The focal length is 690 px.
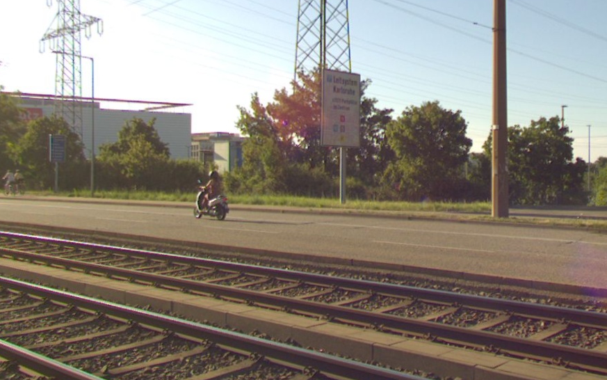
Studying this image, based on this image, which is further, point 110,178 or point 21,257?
point 110,178

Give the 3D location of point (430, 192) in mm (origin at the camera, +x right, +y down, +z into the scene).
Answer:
(6671, 135, 35729)

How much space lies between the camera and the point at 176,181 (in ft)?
146

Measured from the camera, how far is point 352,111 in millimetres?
30264

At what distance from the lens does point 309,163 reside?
42237 millimetres

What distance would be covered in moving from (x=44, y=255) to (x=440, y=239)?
27.0 ft

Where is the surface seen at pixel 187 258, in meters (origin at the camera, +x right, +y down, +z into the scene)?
(-1.93, 1.10, 11.91)

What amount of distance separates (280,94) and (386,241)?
33729 millimetres

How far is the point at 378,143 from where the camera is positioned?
44.1m

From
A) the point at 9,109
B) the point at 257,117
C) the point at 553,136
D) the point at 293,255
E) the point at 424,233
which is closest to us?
the point at 293,255

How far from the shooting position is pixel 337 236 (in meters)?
16.2

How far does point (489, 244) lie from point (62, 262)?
811 cm

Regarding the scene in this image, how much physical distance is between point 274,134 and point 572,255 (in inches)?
1326

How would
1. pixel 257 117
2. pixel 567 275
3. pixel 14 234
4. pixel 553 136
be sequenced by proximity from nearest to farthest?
pixel 567 275 → pixel 14 234 → pixel 257 117 → pixel 553 136

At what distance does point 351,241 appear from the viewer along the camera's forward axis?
49.1 feet

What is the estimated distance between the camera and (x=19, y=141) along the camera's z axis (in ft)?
204

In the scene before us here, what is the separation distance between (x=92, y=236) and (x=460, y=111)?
24422 mm

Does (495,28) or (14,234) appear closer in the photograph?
(14,234)

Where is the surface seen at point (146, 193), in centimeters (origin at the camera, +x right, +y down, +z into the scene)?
(-1012, 18, 4602)

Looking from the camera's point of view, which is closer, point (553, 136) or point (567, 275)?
point (567, 275)

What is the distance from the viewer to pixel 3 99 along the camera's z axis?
197ft

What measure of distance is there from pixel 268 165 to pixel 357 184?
5873mm

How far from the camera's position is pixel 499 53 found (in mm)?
20730
